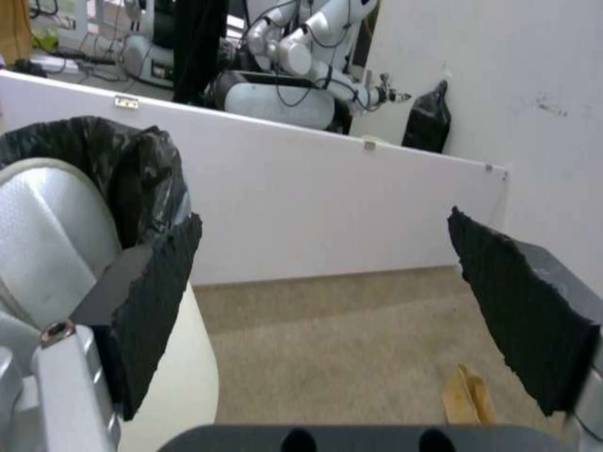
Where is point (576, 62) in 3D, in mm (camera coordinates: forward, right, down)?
(1256, 1120, -507)

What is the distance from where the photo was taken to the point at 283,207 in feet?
3.135

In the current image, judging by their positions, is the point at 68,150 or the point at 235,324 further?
the point at 235,324

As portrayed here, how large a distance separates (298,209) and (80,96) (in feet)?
1.945

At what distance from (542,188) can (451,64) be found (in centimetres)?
72.2

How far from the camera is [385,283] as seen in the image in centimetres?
125.2

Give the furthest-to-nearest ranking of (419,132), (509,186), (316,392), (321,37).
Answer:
(419,132) > (509,186) > (321,37) > (316,392)

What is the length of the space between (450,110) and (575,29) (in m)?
0.561

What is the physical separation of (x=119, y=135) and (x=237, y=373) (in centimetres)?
58.1

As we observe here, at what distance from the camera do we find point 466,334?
116.3cm

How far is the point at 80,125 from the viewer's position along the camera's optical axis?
0.309 metres

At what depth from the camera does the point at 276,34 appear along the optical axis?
1.544 m

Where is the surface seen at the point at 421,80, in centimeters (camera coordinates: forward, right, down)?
(190.6, 73.9, -68.9)

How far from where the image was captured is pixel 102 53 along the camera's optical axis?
2556 millimetres

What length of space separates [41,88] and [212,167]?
36.1 cm

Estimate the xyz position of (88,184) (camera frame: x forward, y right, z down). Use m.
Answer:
(0.314, -0.222, -0.033)

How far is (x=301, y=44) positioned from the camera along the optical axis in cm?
115.4

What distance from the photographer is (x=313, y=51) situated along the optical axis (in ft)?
3.946

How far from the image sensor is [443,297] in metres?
1.310

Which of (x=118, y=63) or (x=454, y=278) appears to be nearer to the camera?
(x=454, y=278)

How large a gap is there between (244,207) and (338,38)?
69.7 centimetres

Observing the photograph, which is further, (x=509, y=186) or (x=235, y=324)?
(x=509, y=186)

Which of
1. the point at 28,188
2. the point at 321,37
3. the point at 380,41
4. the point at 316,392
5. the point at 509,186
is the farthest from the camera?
the point at 380,41
